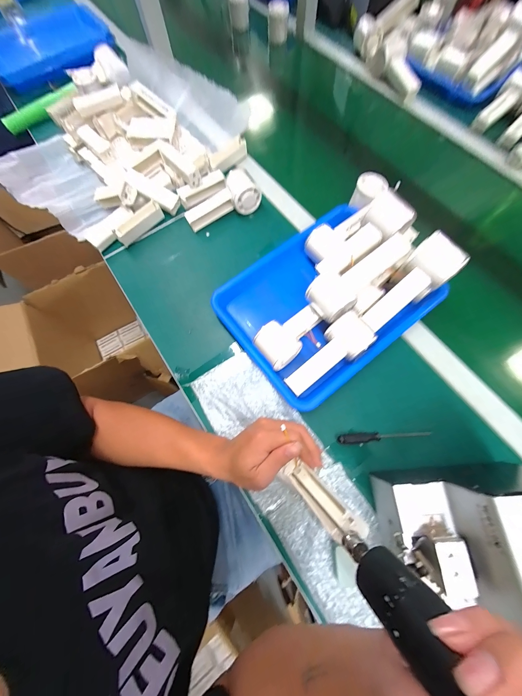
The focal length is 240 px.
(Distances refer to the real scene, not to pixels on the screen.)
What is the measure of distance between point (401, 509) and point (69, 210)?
74.1 cm

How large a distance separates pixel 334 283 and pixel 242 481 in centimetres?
29.6

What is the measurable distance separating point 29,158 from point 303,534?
0.93 metres

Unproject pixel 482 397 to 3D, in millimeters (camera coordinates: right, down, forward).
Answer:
(346, 77, 379)

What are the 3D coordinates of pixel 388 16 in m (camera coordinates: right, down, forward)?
(0.316, -0.823, 0.603)

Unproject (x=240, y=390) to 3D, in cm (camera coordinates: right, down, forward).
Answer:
(-3.3, 6.8, 39.2)

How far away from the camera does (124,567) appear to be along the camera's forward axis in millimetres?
239

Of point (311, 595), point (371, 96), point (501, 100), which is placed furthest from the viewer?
point (371, 96)

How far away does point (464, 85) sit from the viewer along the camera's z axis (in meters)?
0.56

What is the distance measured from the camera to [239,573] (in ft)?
1.44

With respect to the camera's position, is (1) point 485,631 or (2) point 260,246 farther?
(2) point 260,246

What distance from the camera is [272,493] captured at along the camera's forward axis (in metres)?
0.34

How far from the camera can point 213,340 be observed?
422 millimetres

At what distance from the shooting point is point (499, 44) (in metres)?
0.52

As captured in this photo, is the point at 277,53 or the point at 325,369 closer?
the point at 325,369

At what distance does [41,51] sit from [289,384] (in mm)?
1191

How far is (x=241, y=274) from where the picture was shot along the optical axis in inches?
17.05

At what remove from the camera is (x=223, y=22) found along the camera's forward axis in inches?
29.16

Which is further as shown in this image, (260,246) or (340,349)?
(260,246)

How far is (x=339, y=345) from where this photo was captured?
14.55 inches

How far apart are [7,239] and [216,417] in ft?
4.71

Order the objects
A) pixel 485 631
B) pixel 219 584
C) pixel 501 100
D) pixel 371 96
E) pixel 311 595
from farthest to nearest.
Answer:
pixel 371 96 > pixel 501 100 > pixel 219 584 > pixel 311 595 > pixel 485 631

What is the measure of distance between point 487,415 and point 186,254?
58.2cm
